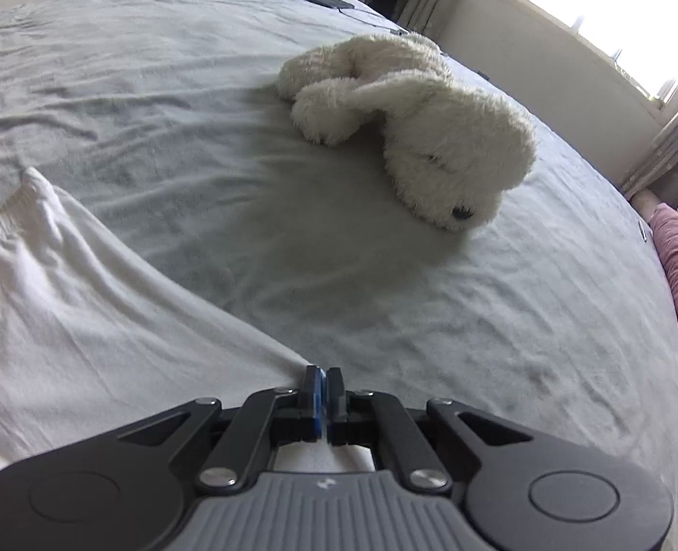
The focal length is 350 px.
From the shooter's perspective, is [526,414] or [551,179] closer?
[526,414]

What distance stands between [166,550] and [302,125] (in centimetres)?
30.1

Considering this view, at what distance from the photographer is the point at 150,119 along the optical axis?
235 mm

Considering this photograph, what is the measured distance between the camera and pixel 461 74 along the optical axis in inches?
33.84

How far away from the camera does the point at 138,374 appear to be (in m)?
0.130

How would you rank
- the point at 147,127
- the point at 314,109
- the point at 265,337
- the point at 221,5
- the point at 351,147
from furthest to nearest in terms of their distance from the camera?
the point at 221,5, the point at 351,147, the point at 314,109, the point at 147,127, the point at 265,337

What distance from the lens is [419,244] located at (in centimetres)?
26.0

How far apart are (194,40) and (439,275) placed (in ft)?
1.459

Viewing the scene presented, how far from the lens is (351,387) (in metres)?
0.167

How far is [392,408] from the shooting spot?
0.291ft

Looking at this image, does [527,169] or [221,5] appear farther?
[221,5]

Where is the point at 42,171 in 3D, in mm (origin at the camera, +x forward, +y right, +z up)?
(169, -195, 72)

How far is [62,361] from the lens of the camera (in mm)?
117

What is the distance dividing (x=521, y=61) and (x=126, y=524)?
232.8cm

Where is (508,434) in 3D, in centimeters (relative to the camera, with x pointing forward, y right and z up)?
(6.9, 3.9, -3.5)

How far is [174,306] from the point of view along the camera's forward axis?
0.515 feet

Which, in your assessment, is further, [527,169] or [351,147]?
[351,147]

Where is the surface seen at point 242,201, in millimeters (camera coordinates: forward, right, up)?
(217, -60, 47)

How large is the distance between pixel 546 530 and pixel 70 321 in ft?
0.590

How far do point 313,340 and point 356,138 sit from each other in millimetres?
218

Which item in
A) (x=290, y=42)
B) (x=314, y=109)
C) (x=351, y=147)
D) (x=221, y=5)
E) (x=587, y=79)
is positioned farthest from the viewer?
(x=587, y=79)

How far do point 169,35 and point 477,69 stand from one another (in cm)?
200.4

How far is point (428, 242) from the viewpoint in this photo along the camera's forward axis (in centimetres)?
26.5
